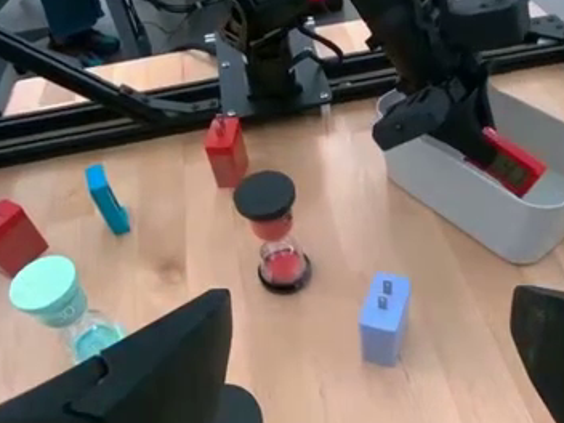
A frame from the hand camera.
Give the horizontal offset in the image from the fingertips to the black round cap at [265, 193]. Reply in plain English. To line the gripper up with the black round cap at [265, 193], it needs to move 2.3 inches to the left.
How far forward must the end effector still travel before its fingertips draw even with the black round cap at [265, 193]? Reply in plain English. The black round cap at [265, 193] lies ahead of the gripper tips, along the gripper axis, by 10.8 inches.
